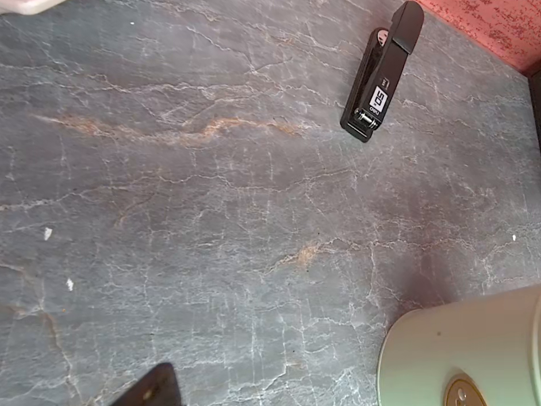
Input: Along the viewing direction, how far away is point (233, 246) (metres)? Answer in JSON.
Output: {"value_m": 0.286}
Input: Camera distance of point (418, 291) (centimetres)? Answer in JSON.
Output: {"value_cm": 33.2}
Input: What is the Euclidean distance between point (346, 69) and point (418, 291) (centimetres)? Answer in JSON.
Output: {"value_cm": 21.5}
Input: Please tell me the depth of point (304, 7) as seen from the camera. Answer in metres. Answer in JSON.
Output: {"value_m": 0.383}
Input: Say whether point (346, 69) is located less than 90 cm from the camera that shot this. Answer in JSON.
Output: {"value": true}
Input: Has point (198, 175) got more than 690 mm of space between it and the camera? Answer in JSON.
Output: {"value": false}
